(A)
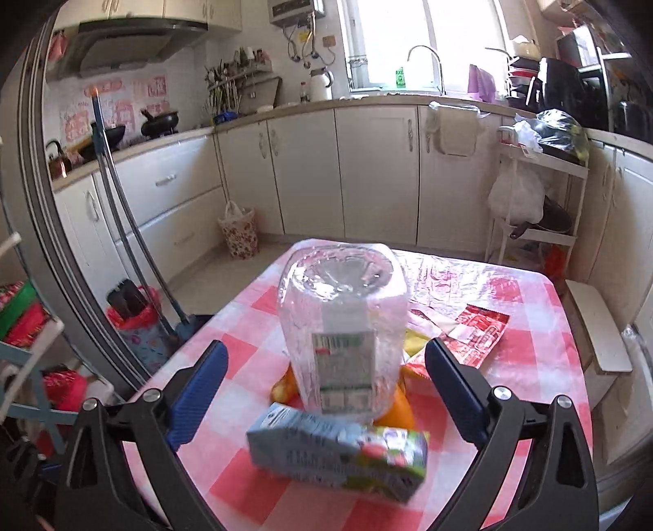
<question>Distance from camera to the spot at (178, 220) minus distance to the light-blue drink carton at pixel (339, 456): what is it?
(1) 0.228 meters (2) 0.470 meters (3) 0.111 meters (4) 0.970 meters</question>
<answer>4</answer>
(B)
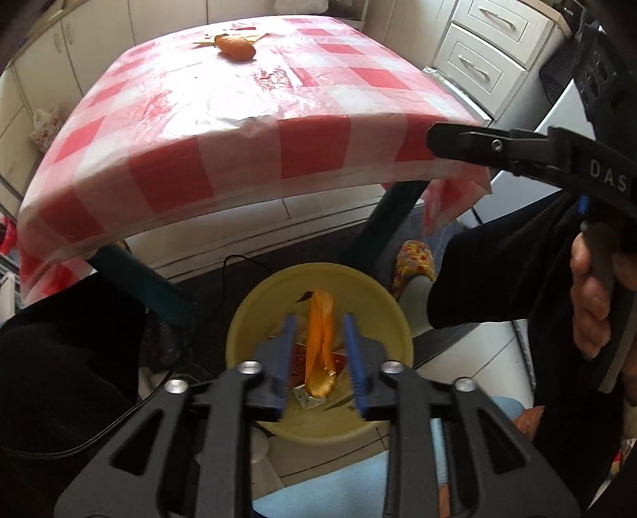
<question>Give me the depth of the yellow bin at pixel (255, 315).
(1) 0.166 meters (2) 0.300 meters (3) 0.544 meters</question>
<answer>2</answer>
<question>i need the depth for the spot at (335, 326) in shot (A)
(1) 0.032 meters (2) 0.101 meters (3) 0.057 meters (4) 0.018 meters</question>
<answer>2</answer>
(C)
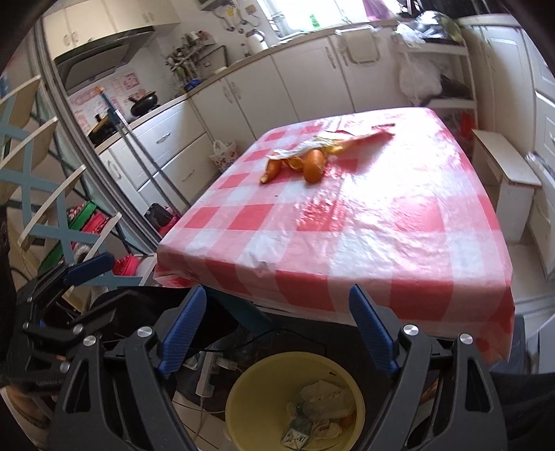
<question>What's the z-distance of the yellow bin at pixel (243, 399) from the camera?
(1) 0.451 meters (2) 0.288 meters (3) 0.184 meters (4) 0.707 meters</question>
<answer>2</answer>
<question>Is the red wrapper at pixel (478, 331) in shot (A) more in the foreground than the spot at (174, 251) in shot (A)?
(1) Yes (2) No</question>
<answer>1</answer>
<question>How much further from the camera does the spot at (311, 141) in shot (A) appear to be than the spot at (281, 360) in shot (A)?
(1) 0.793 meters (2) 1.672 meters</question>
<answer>1</answer>
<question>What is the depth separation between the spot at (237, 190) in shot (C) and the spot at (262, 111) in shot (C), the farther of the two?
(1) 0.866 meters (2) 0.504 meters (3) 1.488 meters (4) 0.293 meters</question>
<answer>1</answer>
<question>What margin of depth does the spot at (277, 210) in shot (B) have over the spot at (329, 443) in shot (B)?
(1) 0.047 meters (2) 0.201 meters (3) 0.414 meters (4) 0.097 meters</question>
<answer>3</answer>
